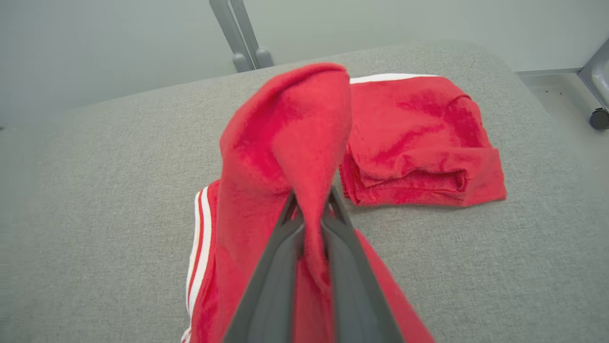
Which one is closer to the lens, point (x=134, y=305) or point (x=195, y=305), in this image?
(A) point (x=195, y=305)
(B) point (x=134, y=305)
(A) point (x=195, y=305)
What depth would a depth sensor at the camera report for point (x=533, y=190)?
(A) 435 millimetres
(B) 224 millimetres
(B) 224 millimetres
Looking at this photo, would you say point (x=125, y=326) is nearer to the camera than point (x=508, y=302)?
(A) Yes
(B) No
(B) No
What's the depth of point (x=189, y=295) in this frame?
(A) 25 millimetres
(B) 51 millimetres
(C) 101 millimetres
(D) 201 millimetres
(D) 201 millimetres
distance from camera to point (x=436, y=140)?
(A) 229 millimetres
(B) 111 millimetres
(A) 229 millimetres
